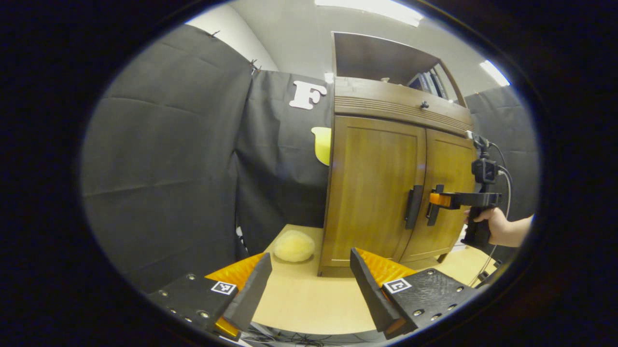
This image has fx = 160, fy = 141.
Between the point at (414, 201) and the point at (364, 232), the one lying at greater depth is the point at (364, 232).
The direct distance between the point at (364, 232) and the point at (244, 219) works out to 74.8 centimetres.
The camera is separated from the point at (351, 106) by 29.2 centimetres.
Between the point at (405, 161) and the point at (351, 106), the distance is 18.2 centimetres.
The point at (334, 253) and the point at (352, 221) are 11.1 centimetres apart.
Looking through the camera, the point at (244, 219) is about 84.2 centimetres away.
Comparing the point at (334, 253) with the point at (405, 161), the object at greater depth is the point at (334, 253).
The point at (352, 221) sits 32.3 centimetres from the camera.
